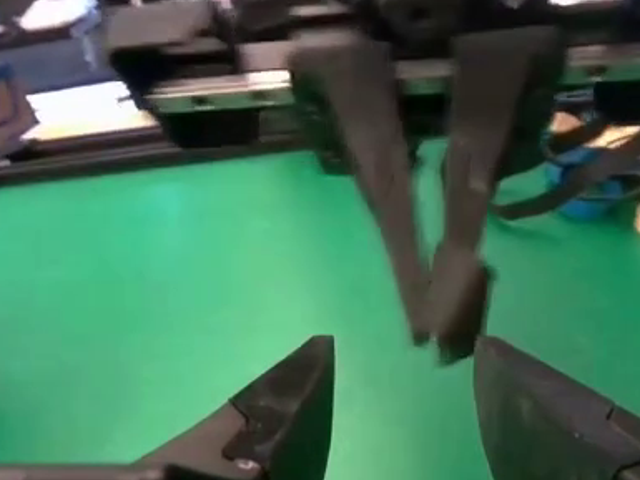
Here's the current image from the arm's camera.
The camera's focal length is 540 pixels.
farthest of pixel column 579, row 186 and pixel column 389, row 233:
pixel column 579, row 186
depth order pixel column 436, row 472 vs pixel column 275, row 195 - farther:
pixel column 275, row 195
estimated 3D distance, pixel column 436, row 472 to pixel column 579, row 186 (meters):
0.214
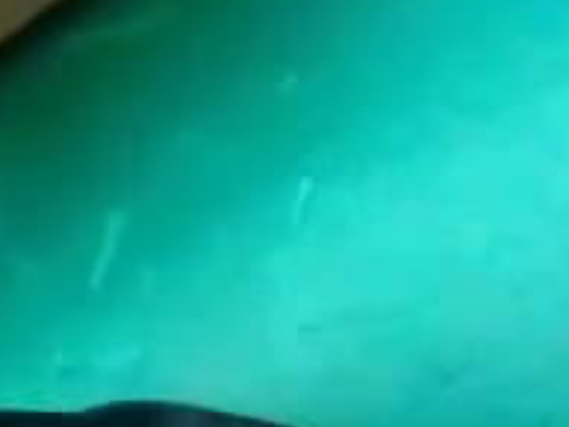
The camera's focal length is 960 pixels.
estimated 3D distance, pixel column 284, row 201 to pixel column 452, row 169 (meters):
0.022
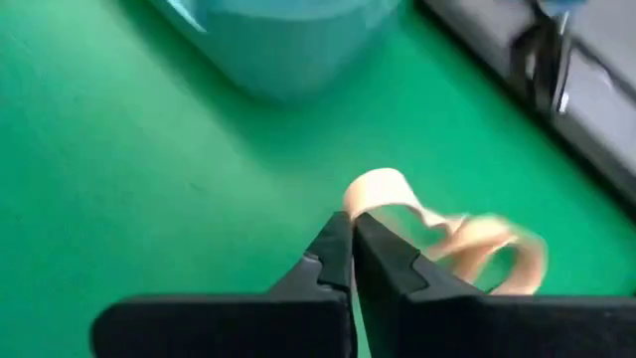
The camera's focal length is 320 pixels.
estimated 3D distance, pixel column 364, row 56 to pixel column 30, row 109 (meters):
0.235
